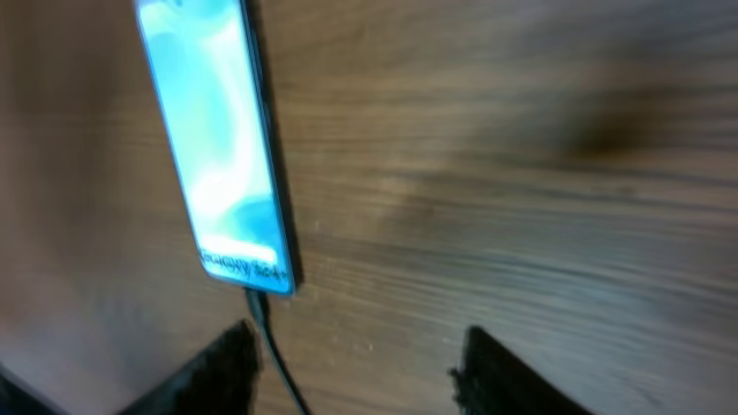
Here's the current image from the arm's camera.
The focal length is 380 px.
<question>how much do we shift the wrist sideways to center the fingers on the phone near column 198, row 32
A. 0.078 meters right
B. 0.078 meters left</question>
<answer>B.</answer>
